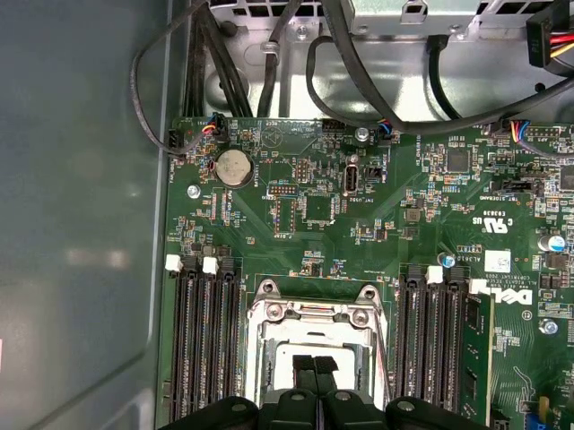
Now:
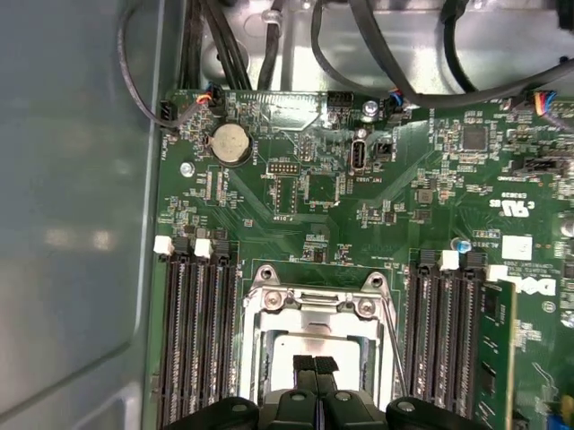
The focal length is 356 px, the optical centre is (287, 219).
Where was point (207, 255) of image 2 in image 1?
[214, 272]
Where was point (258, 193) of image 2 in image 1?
[260, 213]
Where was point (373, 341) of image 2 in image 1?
[367, 348]
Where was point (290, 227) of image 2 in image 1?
[289, 244]
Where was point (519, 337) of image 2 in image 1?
[500, 343]
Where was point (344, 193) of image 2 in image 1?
[339, 212]
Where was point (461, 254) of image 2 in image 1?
[445, 269]
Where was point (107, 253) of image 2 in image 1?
[122, 271]
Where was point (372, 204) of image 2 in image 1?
[365, 223]
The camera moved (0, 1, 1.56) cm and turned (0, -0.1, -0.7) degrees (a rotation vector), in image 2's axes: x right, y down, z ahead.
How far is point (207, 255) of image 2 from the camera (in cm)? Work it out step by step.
In image 1: (214, 272)
Lens distortion: small
With the camera's turn undone = (214, 272) rotated by (0, 0.1, 0.7) degrees = (214, 271)
Shift in y = 271 - 255 = 16 px
Pixels from centre = 271 - 219 = 52 px
Depth = (focal length * move down - pixels from centre * move ahead) / shift = (356 * 1 - 52 * 1.56) / 16 = (356 - 81.12) / 16 = 274.88 / 16 = 17.2 cm
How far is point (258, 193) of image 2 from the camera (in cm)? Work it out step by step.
In image 1: (260, 213)
Lens distortion: small
With the camera's turn undone = (260, 213) rotated by (0, 0.1, 0.7) degrees = (261, 213)
Shift in y = 213 - 193 = 20 px
Pixels from centre = 213 - 219 = -6 px
Depth = (focal length * move down - pixels from centre * move ahead) / shift = (356 * 1 - (-6) * 1.56) / 20 = (356 - (-9.36)) / 20 = 365.36 / 20 = 18.3 cm
